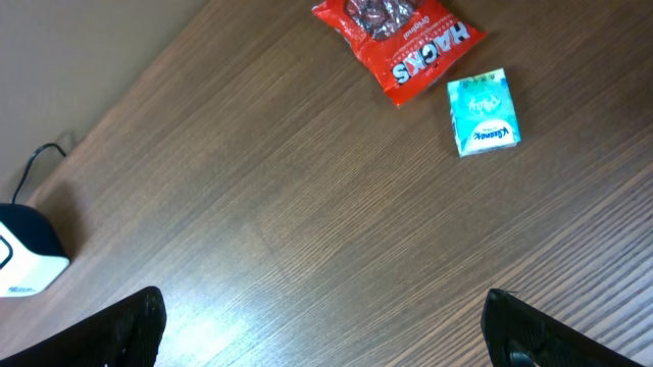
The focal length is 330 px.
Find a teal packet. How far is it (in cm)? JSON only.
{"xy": [485, 110], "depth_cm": 31.3}
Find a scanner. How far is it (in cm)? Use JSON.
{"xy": [24, 254], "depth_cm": 43.3}
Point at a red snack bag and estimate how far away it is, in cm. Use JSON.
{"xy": [397, 41], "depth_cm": 35.0}
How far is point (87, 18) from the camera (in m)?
0.404
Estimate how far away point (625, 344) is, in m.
0.283
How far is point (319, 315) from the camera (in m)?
0.364
